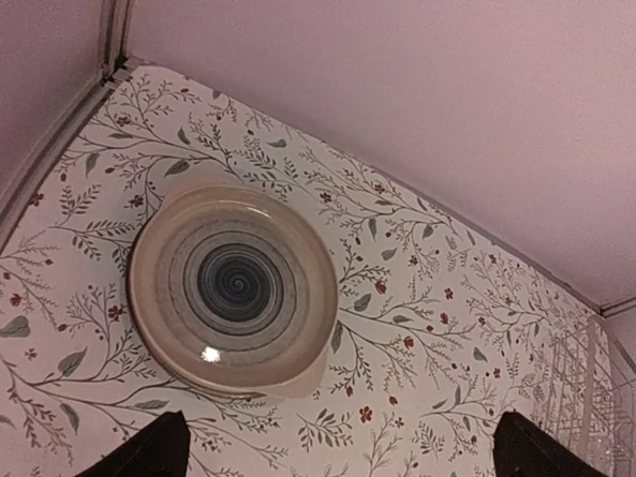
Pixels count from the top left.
how far is the hand from the plate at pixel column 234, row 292 at the finger tips
approximately 22.9 cm

